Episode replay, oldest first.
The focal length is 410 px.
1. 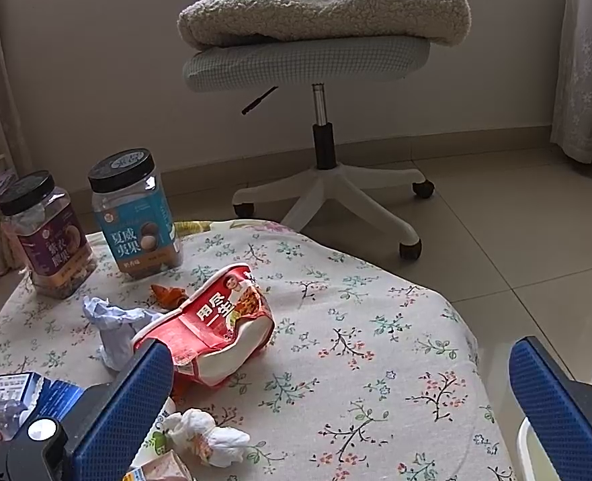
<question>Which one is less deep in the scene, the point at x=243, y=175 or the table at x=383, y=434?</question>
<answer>the table at x=383, y=434</answer>
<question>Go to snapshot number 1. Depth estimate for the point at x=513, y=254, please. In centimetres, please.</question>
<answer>89.7 cm</answer>
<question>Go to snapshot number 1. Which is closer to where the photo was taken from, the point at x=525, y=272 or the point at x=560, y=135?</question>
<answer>the point at x=525, y=272</answer>
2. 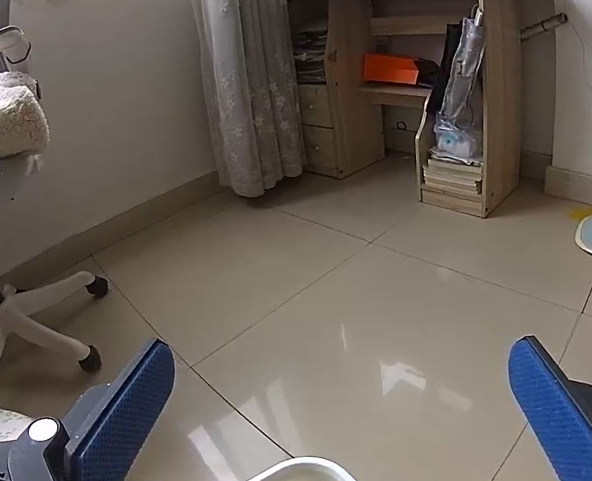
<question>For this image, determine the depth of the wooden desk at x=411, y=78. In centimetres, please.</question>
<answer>133.5 cm</answer>
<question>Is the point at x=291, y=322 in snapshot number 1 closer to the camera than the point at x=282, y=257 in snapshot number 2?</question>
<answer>yes</answer>
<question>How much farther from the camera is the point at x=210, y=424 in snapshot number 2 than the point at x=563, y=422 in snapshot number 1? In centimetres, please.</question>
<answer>61.7 cm</answer>
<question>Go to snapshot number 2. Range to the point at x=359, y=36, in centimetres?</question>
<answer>141.3 cm</answer>
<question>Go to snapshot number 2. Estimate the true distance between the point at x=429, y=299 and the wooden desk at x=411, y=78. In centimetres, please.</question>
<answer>83.8 cm</answer>
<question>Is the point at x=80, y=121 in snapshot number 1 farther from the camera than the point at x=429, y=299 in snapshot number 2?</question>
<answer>yes</answer>
